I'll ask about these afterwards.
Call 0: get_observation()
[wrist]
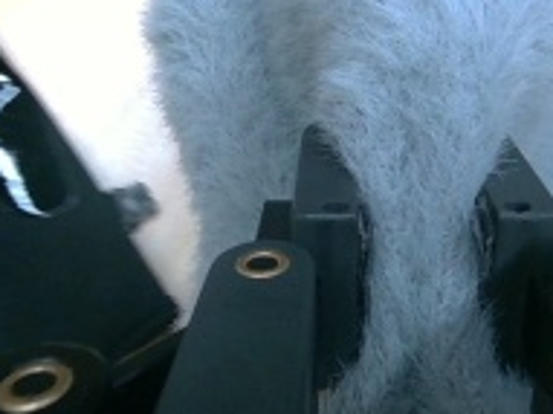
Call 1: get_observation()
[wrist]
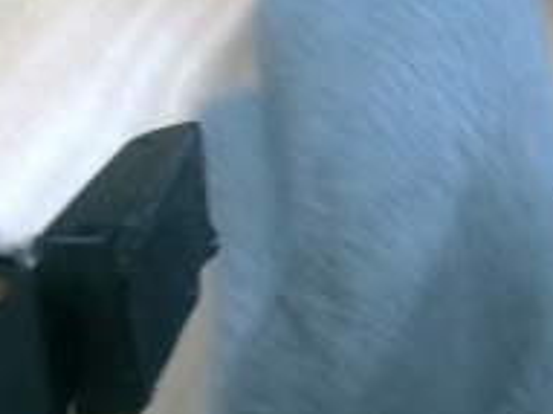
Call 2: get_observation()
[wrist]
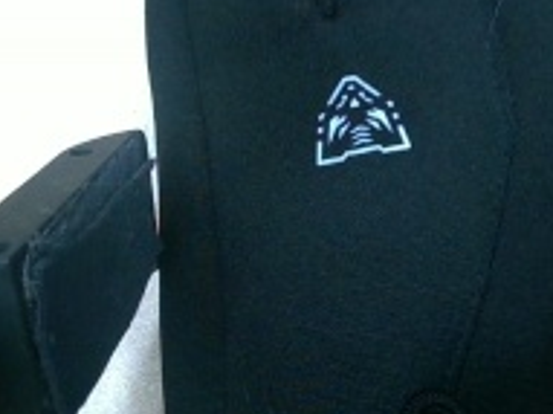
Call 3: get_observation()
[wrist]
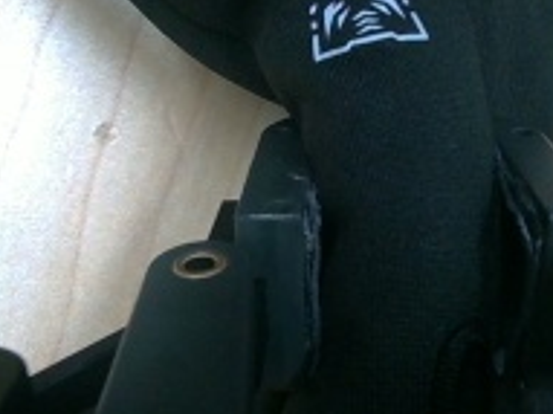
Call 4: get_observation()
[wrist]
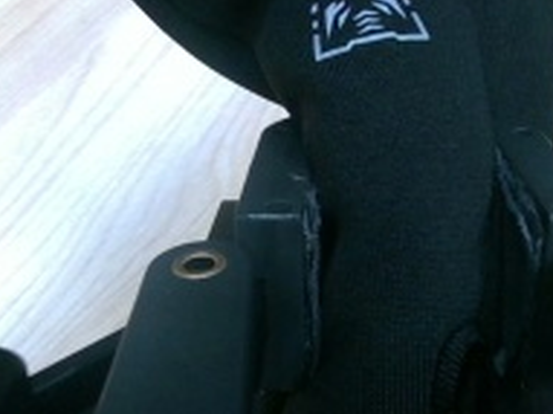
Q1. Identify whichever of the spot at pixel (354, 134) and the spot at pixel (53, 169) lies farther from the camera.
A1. the spot at pixel (53, 169)

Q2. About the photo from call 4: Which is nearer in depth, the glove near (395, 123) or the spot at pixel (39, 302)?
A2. the glove near (395, 123)

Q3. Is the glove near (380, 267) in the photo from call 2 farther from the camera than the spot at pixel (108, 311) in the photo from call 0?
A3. no

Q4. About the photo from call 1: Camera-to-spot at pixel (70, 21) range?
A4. about 22.7cm

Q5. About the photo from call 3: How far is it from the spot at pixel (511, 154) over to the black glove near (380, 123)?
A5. about 2.1cm

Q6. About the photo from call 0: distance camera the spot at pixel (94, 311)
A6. about 18.1cm

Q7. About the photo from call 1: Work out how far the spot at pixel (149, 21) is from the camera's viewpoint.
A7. about 22.9cm

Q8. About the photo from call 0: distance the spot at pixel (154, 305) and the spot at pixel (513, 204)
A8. about 12.4cm

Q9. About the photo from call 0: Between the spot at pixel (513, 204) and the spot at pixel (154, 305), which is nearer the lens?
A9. the spot at pixel (513, 204)

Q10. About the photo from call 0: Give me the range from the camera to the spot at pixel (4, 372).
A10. about 6.8cm

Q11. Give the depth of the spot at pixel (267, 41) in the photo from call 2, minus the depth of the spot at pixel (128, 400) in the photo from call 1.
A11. 3.3cm

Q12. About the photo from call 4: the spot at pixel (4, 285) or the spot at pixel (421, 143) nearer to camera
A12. the spot at pixel (421, 143)

